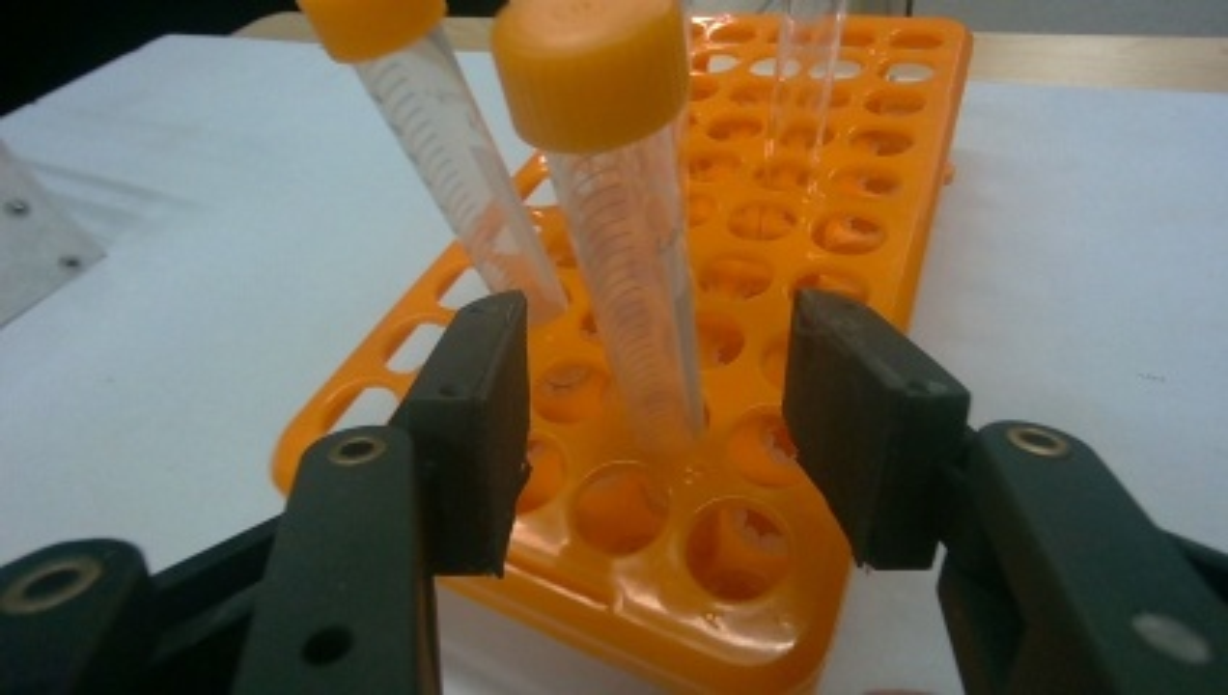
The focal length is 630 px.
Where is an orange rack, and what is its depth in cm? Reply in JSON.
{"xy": [679, 554], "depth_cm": 11.0}
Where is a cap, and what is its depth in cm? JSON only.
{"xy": [589, 53], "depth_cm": 6.2}
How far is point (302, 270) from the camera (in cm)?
27.4
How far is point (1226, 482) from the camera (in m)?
0.153
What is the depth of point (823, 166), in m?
0.182
